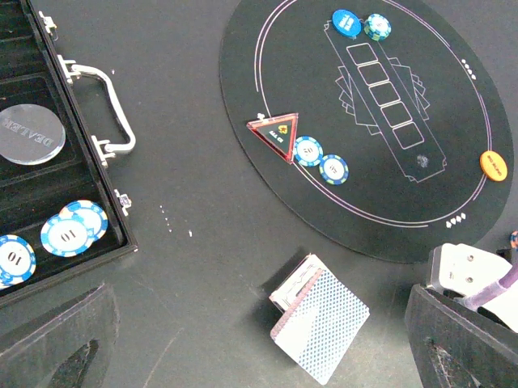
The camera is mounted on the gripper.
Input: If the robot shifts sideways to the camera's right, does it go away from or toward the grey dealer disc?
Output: Away from.
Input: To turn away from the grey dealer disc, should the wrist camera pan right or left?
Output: Right.
